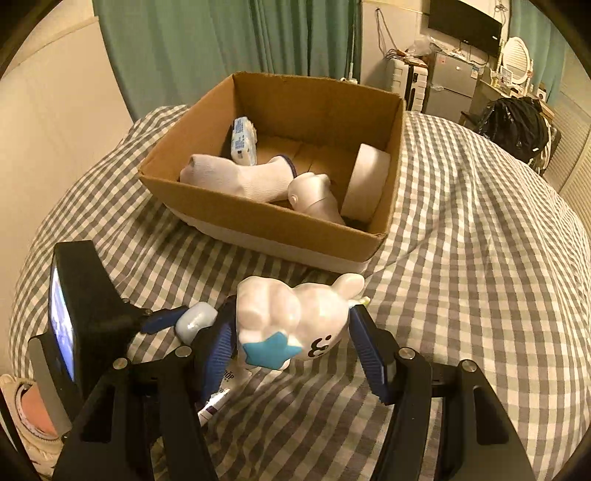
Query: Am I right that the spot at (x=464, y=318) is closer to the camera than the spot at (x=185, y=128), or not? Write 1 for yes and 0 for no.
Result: 1
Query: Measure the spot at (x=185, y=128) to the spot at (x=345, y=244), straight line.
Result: 0.193 m
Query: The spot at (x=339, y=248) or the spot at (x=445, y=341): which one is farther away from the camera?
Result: the spot at (x=339, y=248)
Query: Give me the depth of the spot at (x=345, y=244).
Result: 0.145 m
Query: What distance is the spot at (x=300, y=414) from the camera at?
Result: 0.124 m
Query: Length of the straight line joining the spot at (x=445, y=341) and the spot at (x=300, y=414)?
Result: 0.105 m
